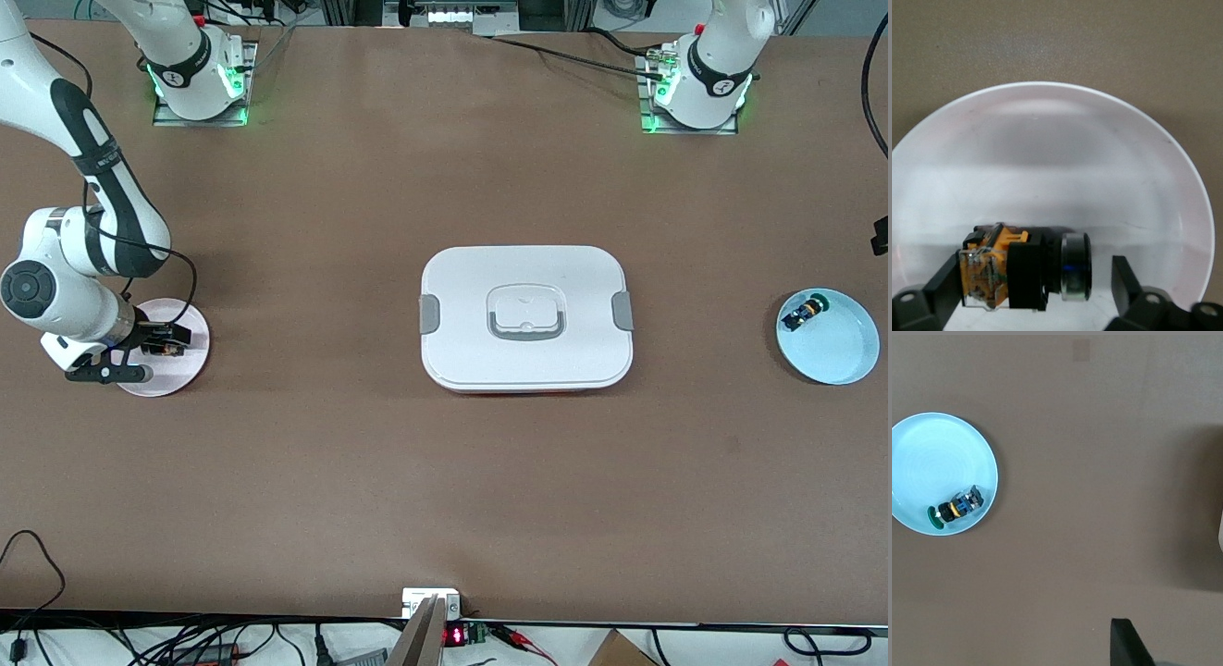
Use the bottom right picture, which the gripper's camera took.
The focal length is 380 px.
The lateral and vertical move bringing the gripper in line with the blue plate near [930, 466] is 5.2 inches left and 2.1 inches up.
Along the gripper's pointing direction, the blue plate near [930, 466] lies ahead of the fingertips by 16.1 inches.
